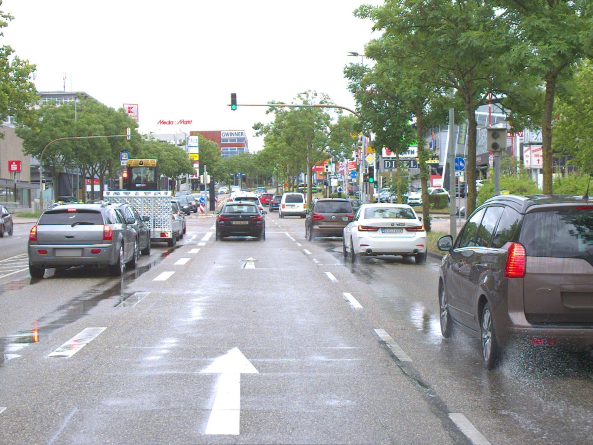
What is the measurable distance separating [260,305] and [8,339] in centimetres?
496

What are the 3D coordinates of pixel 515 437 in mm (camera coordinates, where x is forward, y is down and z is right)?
(8599, 1438, 1479)

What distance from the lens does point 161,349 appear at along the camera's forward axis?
1309 centimetres

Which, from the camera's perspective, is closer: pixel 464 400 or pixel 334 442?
pixel 334 442

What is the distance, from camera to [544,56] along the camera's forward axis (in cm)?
2279

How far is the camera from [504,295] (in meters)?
11.1

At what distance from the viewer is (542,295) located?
423 inches

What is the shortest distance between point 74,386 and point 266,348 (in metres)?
3.16

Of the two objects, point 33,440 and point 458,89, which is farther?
point 458,89

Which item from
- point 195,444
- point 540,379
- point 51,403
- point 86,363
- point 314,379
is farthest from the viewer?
point 86,363

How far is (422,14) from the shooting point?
25313 millimetres

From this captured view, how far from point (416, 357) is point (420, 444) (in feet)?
14.5

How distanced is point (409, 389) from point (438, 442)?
2.24 meters

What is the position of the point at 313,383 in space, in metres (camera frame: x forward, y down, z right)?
(10.90, 1.37, 0.14)

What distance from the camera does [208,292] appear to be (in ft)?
67.8

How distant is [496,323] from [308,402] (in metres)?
2.63

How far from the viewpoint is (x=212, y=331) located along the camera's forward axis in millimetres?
14960

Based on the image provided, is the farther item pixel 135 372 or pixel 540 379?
pixel 135 372

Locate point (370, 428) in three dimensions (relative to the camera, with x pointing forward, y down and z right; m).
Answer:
(8.72, 1.40, 0.50)

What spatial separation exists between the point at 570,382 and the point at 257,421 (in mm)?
3006

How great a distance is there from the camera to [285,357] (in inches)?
492

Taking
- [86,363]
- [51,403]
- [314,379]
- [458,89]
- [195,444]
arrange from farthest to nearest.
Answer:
[458,89] → [86,363] → [314,379] → [51,403] → [195,444]

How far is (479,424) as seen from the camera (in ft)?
29.5
